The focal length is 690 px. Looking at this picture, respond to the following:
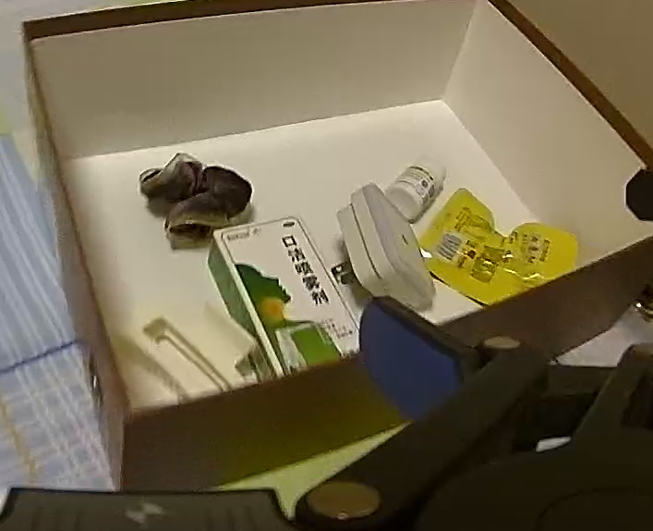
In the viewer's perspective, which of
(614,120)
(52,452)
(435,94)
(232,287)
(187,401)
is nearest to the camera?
(187,401)

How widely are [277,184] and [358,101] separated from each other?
0.105 meters

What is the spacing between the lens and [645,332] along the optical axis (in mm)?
464

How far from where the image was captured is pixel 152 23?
37.7 cm

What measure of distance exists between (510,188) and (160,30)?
0.946ft

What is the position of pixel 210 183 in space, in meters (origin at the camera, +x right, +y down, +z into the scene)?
(-0.070, -0.049, 0.410)

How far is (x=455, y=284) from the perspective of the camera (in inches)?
17.57

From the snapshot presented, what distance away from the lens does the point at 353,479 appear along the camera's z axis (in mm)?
73

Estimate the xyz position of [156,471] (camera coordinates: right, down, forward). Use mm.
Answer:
(-67, 89, 279)

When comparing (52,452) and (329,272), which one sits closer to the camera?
(52,452)

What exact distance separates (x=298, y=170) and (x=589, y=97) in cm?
20.8

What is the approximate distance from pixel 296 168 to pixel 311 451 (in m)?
0.213

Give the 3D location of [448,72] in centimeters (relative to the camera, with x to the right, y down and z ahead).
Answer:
(10.3, -15.0, 54.2)

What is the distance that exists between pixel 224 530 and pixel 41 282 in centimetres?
34.9

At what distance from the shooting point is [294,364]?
0.351 meters

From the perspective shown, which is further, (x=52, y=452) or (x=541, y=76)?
(x=541, y=76)

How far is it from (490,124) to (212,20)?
0.239m

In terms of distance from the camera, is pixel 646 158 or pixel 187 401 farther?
pixel 646 158

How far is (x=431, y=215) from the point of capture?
0.483 meters

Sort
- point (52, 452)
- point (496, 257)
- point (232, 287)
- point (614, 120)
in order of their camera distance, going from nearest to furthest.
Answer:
point (52, 452) → point (232, 287) → point (614, 120) → point (496, 257)

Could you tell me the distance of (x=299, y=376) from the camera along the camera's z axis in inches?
9.89

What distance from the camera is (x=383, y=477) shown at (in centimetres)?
7.4

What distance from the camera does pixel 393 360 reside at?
133 mm
